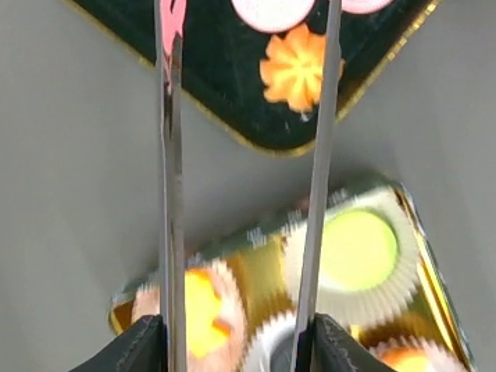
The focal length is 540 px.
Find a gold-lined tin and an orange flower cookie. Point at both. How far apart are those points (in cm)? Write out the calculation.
Gold-lined tin: pixel (250, 251), depth ≈ 29.6 cm
Orange flower cookie: pixel (291, 74), depth ≈ 28.3 cm
Gap in the image plane ≈ 9.5 cm
Depth gap = 29.6 − 28.3 = 1.3 cm
Total distance = √(gap in the image plane² + depth gap²) = √(9.5² + 1.3²) = 9.6 cm
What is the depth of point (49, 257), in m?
0.343
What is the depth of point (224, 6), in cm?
28.7
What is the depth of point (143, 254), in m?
0.336
